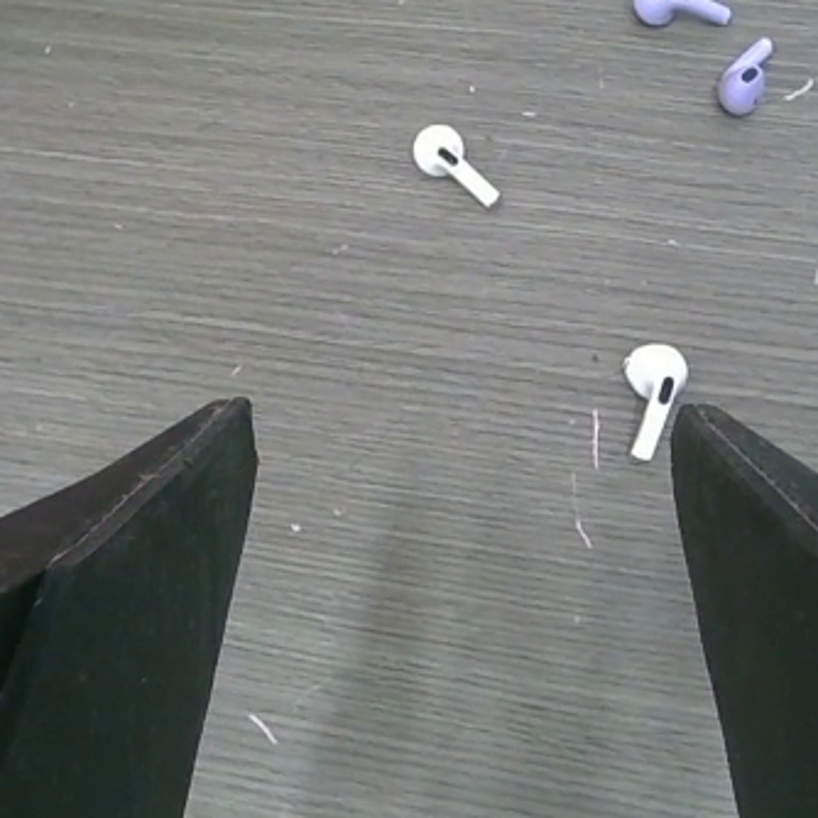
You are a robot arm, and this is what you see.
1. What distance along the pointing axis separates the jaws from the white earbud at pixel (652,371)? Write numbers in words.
Seventy-five millimetres.
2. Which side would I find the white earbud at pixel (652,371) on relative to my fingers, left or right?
Right.
